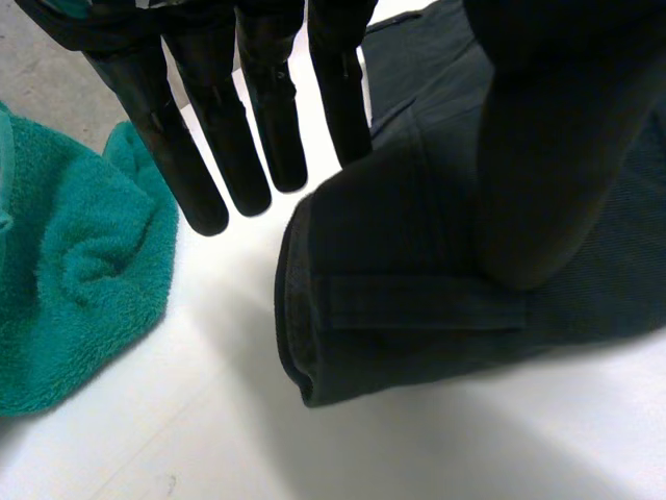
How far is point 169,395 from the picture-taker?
7.22 inches

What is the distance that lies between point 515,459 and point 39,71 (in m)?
0.672

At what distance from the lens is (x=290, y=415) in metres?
0.157

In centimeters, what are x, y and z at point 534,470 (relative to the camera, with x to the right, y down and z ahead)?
(5.8, 6.3, 11.8)

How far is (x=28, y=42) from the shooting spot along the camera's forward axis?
51.6cm

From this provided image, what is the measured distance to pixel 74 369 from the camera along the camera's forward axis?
0.207 meters

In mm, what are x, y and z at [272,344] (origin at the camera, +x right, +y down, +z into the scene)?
(-27, 40, 182)

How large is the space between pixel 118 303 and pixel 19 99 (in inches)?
18.64

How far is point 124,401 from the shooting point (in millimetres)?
191

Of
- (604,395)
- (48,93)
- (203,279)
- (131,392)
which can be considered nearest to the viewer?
(604,395)

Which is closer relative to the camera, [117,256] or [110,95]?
[117,256]

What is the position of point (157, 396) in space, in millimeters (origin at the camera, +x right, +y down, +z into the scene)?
(-81, 65, 186)

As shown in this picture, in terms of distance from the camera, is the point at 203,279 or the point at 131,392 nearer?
the point at 131,392

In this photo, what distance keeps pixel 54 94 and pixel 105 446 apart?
55.1 cm

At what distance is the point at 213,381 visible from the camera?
17.8 cm

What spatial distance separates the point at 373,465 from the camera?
0.135 m

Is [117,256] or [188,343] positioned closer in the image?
[188,343]

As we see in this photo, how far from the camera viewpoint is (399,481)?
129mm

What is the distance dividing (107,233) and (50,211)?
1.34 inches

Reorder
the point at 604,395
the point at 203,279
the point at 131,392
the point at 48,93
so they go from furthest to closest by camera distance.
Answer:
the point at 48,93
the point at 203,279
the point at 131,392
the point at 604,395

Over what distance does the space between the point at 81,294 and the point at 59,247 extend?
43 millimetres

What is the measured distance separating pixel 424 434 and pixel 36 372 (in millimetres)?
192

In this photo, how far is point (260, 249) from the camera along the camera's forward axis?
0.773ft
